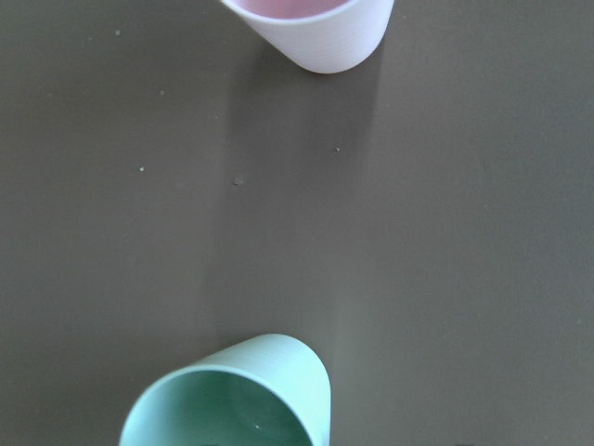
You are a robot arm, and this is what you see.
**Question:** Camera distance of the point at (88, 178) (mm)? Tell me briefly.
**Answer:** Estimated at 247 millimeters.

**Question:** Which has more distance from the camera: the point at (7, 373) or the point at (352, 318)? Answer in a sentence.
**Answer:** The farther one is the point at (7, 373).

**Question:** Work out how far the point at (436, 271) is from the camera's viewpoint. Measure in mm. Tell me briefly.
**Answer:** Depth: 206 millimeters.

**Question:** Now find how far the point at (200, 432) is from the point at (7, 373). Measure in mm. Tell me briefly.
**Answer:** Looks like 150 millimeters.

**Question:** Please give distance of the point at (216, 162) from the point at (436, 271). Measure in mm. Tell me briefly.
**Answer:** About 126 millimeters apart.

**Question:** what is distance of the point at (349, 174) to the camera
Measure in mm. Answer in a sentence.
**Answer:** It's roughly 214 millimeters from the lens.

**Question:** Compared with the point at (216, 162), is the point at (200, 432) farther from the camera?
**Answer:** no

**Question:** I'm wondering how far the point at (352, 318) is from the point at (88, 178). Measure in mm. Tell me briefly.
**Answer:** About 168 millimeters, straight-line.

